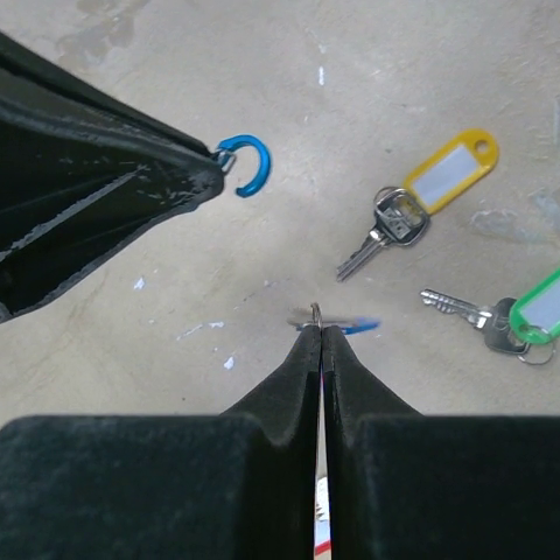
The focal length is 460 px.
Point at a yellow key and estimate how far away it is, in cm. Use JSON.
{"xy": [469, 158], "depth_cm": 21.0}
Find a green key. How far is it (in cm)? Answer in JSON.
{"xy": [546, 312], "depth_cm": 20.1}
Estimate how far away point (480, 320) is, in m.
0.21
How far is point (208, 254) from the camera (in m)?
0.25
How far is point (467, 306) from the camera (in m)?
0.21
